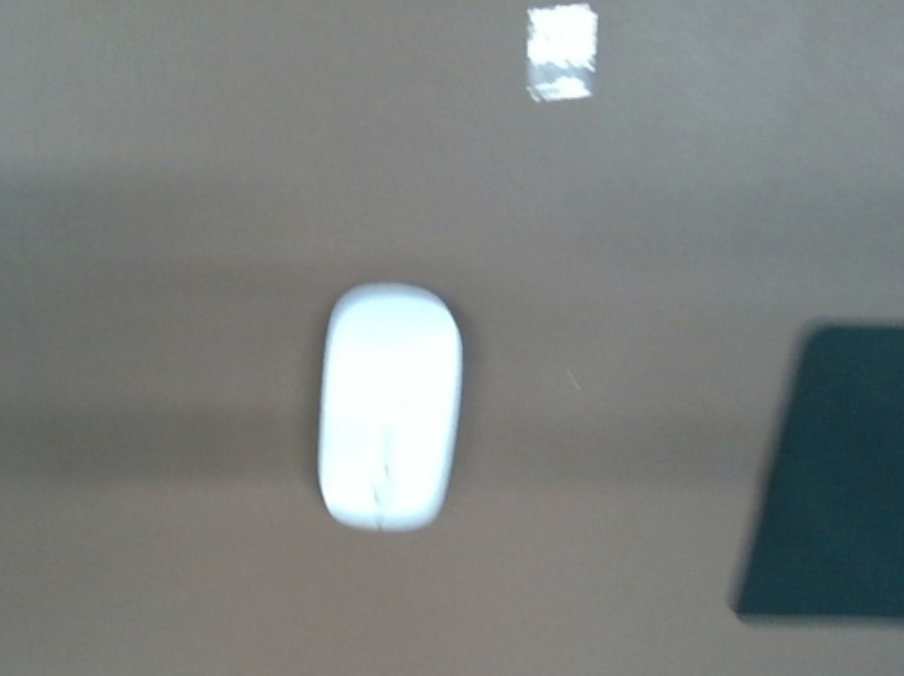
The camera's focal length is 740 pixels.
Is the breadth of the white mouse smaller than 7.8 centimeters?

yes

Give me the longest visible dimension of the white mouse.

11.8 centimeters

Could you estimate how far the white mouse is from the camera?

33.0 centimeters

